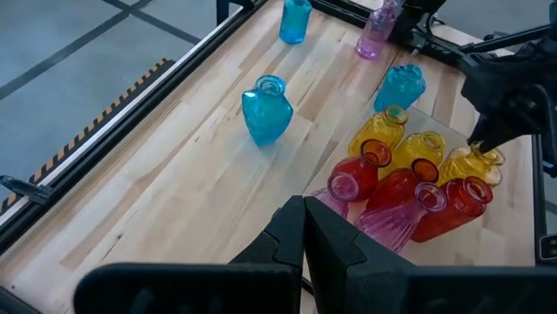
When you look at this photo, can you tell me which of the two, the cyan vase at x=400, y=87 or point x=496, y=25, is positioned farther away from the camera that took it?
Point x=496, y=25
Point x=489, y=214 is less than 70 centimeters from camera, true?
Yes
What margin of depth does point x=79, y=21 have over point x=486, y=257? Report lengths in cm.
139.1 centimeters
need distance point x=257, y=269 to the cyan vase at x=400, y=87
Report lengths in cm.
51.2 centimeters
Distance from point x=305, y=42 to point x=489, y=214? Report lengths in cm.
54.2 centimeters
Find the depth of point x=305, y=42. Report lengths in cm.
70.1 centimeters
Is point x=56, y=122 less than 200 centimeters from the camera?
Yes
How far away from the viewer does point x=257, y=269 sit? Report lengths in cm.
3.5 centimeters
